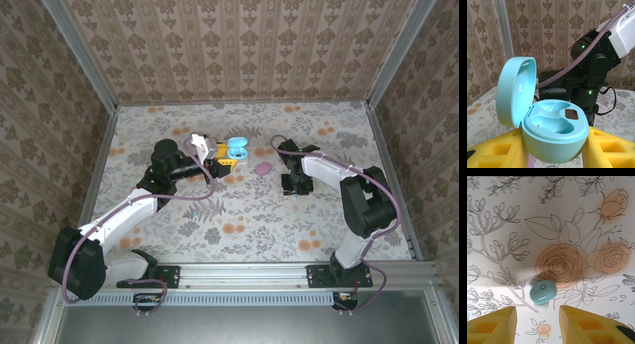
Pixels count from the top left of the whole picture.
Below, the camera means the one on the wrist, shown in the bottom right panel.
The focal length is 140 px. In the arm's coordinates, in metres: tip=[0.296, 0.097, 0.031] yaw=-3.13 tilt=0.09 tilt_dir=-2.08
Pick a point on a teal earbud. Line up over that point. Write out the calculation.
Teal earbud: pixel (543, 292)
Going straight down, the gripper lands at: (537, 299)
Gap right in the image ≈ 0.005 m
Gap up in the image ≈ 0.006 m
Image right, in the arm's axes = (cos(yaw), sin(yaw)) = (cos(-3.13), sin(-3.13)) = (-1.000, -0.012)
Image up, in the arm's axes = (-sin(yaw), cos(yaw)) = (0.012, -1.000)
Move = gap right × image right + gap up × image up = 0.005 × (-1.000, -0.012) + 0.006 × (0.012, -1.000) = (-0.005, -0.006) m
New position = tip + move = (0.296, 0.097) + (-0.005, -0.006) = (0.291, 0.091) m
Distance to move = √((-0.005)² + (-0.006)²) = 0.008 m
Lined up before moving (within 0.02 m)? 0.008 < 0.02, so yes
